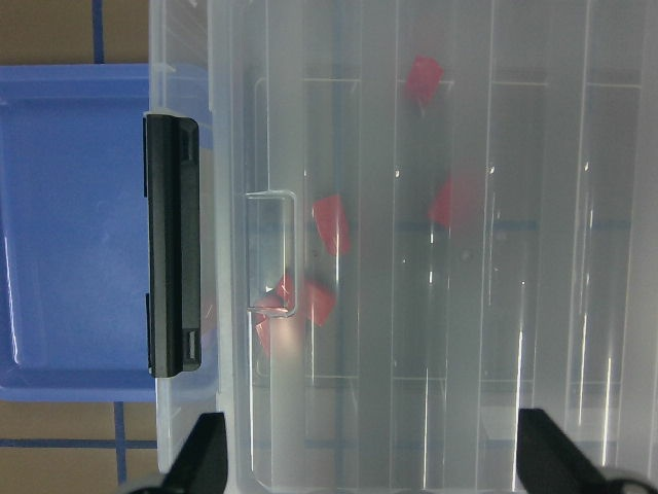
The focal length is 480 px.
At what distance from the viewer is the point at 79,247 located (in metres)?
0.488

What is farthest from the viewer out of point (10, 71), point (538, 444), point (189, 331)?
point (10, 71)

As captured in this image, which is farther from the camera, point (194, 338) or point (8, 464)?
point (8, 464)

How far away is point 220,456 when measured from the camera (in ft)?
0.456

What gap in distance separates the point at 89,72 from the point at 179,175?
22.0 centimetres

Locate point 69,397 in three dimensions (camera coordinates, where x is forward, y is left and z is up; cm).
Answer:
(48.8, 26.9, -15.3)

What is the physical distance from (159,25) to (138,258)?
0.837ft

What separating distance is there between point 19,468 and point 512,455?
0.521 metres

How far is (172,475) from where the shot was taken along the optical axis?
0.366 feet

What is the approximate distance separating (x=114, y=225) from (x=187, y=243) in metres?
0.203

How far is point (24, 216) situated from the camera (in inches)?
19.08

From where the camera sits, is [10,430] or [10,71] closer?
[10,71]

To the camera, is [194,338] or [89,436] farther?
[89,436]

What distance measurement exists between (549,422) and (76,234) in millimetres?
483

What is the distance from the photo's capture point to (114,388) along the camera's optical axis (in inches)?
19.16

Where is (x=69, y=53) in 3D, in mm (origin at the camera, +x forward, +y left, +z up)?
(467, 258, 193)

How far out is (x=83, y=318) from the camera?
0.497 meters

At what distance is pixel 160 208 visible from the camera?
1.034 ft

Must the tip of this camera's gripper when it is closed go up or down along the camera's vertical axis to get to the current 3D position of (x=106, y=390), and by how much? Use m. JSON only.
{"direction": "down", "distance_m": 0.087}

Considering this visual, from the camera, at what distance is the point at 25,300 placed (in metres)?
0.495

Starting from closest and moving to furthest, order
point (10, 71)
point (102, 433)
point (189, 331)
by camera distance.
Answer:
point (189, 331)
point (10, 71)
point (102, 433)

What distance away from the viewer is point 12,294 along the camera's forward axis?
0.493 meters

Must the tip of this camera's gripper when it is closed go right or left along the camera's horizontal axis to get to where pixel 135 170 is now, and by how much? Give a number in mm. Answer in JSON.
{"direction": "left", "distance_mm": 209}

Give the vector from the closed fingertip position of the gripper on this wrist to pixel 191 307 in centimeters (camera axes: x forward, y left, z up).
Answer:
(17.0, 10.9, 1.7)

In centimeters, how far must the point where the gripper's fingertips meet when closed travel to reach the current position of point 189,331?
20.3

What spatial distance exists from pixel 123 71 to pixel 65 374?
315mm

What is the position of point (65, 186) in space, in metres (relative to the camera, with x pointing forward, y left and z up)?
(0.481, 0.269, 0.063)
